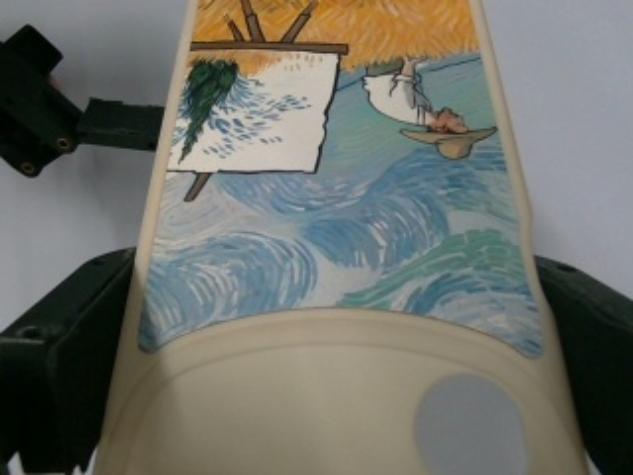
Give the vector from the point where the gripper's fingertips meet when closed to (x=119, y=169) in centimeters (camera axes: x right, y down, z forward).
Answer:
(-10.4, -4.3, 10.7)

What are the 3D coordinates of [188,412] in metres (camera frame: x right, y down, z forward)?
(-0.019, 0.026, 0.063)

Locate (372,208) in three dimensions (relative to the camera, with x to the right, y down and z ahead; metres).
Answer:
(0.010, -0.005, 0.076)

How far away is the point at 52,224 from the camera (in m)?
0.207

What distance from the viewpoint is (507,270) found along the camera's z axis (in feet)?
0.236

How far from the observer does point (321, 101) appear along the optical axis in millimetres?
87

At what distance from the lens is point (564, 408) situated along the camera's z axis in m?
0.068

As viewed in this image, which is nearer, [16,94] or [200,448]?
[200,448]

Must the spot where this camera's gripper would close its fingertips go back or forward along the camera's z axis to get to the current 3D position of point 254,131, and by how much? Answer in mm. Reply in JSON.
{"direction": "back", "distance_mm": 29}

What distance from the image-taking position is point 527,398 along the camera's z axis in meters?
0.065

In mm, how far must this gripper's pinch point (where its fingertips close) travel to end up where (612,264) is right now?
149

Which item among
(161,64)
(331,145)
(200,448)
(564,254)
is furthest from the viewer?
(161,64)

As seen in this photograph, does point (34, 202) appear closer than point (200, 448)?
No

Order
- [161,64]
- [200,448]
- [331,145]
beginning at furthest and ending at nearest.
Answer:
[161,64] > [331,145] > [200,448]

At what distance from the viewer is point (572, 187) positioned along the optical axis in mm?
209

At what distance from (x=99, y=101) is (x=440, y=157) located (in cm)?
14.9

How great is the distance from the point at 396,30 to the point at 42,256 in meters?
0.192

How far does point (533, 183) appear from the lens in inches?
8.27

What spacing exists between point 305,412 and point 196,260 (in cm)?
3.0

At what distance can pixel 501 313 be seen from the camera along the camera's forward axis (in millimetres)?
69

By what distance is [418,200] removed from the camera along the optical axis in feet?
0.252

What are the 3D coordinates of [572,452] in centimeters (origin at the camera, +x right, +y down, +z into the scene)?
(3.7, 3.1, 6.5)

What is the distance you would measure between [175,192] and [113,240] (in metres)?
0.144

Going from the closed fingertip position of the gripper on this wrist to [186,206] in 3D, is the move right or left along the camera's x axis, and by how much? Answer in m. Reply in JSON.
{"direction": "left", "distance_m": 0.023}

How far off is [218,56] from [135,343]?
63 mm

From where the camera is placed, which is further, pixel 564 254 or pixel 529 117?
pixel 529 117
